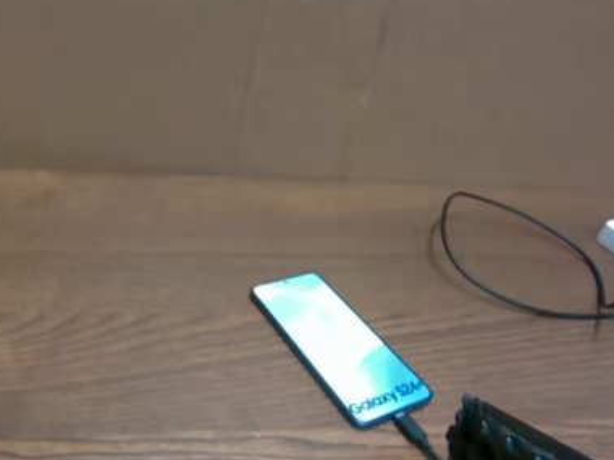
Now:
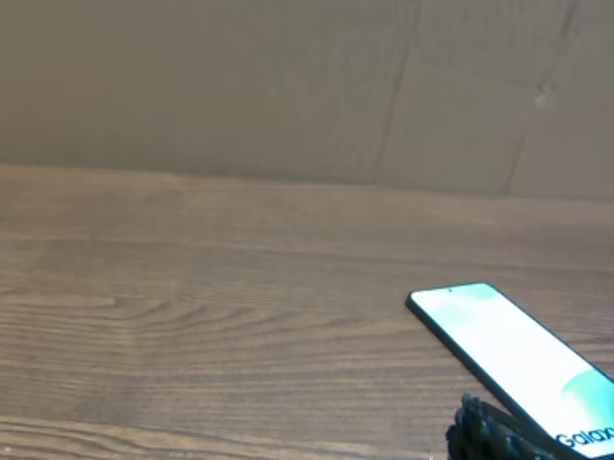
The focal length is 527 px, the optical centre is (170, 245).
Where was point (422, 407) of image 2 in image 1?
[255, 391]
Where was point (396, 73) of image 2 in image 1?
[246, 78]
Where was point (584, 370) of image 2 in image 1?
[376, 346]
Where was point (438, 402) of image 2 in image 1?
[269, 386]
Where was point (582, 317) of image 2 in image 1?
[385, 296]
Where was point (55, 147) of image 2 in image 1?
out of view
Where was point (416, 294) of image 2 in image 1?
[257, 288]
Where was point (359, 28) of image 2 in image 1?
[212, 37]
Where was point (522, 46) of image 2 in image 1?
[349, 56]
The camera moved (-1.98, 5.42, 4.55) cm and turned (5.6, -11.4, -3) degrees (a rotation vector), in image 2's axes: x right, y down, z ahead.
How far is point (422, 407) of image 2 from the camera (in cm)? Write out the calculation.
Same point in image 1: (255, 391)
Lens distortion: small
Without the rotation = (255, 391) rotated by (-5.6, 11.4, 3) degrees = (363, 466)
Disparity in x = 363 - 422 = -59 px
Pixels from centre = 363 - 170 = 193 px
Depth = (focal length * move right - pixels from centre * move ahead) / disparity = (527 * (-1.98) - 193 * 4.55) / (-59) = (-1043.46 - 878.15) / (-59) = -1921.61 / (-59) = 32.6 cm
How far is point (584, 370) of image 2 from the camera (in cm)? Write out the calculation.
Same point in image 1: (376, 346)
Lens distortion: small
Without the rotation = (376, 346) rotated by (-5.6, 11.4, 3) degrees = (509, 430)
Disparity in x = 509 - 584 = -75 px
Pixels from centre = 509 - 170 = 339 px
Depth = (focal length * move right - pixels from centre * move ahead) / disparity = (527 * (-1.98) - 339 * 4.55) / (-75) = (-1043.46 - 1542.45) / (-75) = -2585.91 / (-75) = 34.5 cm
